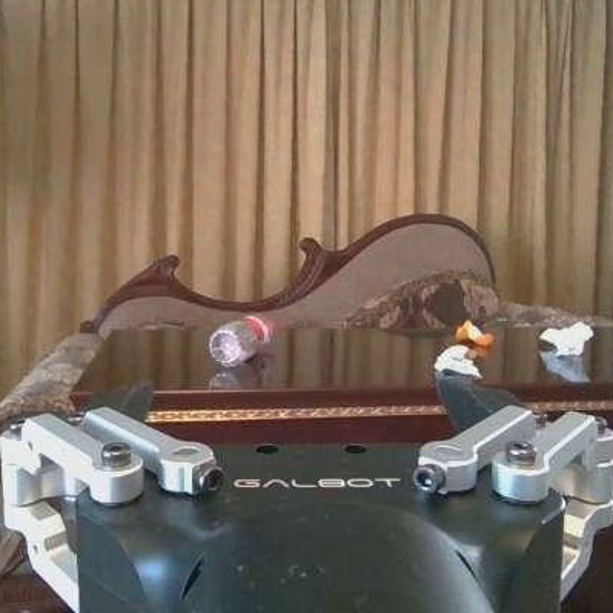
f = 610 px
Q1. The bottle at [235, 343] — depth? [mm] A rough figure will do.
A1. 923

Q2. will need to grip the bottle at [235, 343], how wide is it
[mm] A rough figure will do.
A2. 64

